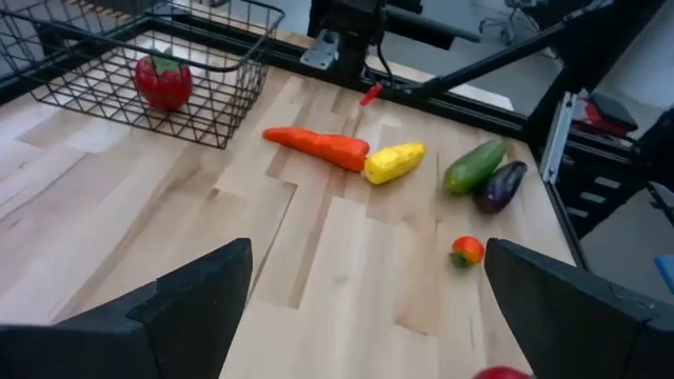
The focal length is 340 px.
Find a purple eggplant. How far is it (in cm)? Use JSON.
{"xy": [504, 183], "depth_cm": 45.5}
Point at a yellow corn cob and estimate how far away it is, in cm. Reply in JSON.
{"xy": [395, 161], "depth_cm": 43.8}
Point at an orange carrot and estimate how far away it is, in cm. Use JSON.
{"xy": [317, 145], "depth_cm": 44.7}
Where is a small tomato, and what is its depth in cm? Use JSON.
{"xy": [466, 251], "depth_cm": 36.6}
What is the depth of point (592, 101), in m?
2.43
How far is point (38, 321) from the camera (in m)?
0.25
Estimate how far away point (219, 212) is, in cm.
36.0
